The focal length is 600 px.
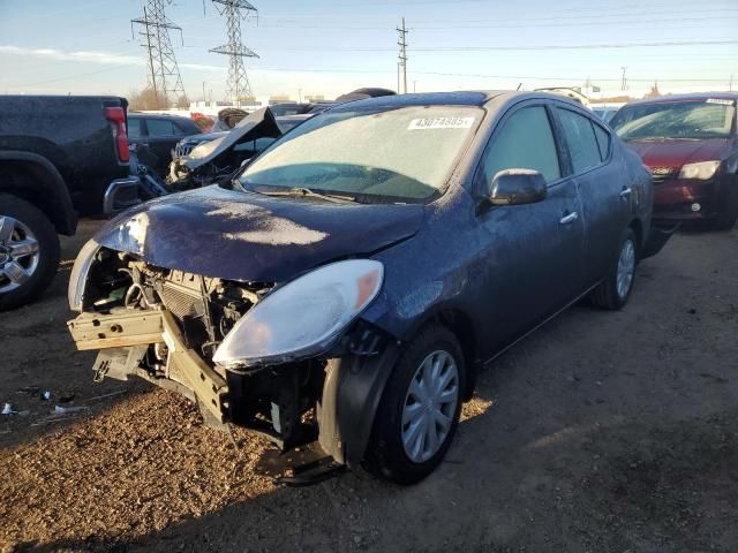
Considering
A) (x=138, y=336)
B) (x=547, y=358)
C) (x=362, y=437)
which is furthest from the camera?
(x=547, y=358)

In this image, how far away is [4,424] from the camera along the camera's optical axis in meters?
3.28

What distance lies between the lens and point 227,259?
2400mm

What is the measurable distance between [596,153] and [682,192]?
12.4 ft

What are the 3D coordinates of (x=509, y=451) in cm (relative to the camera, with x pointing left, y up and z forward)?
(-70, -88, 300)

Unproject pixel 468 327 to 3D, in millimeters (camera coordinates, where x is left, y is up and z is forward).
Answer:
(-487, -251, 2908)

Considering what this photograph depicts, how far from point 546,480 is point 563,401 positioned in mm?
850

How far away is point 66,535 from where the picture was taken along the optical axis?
2.42 meters

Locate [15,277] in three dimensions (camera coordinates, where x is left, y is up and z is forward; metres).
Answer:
(2.96, 0.00, 4.99)

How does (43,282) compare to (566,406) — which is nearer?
(566,406)

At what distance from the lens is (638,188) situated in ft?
16.1

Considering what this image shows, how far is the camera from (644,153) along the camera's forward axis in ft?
25.7

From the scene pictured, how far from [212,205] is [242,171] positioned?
3.14 feet

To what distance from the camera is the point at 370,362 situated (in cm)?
235

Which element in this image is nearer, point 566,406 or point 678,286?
point 566,406

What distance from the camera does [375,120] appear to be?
3617 mm

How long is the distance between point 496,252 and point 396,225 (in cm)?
64

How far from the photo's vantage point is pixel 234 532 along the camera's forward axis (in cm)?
244

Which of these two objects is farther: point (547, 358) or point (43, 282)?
point (43, 282)

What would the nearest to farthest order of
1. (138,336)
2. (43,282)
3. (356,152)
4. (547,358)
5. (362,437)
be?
(362,437) → (138,336) → (356,152) → (547,358) → (43,282)

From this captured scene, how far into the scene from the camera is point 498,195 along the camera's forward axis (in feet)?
9.73

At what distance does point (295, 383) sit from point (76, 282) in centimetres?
161

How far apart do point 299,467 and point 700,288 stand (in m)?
4.70
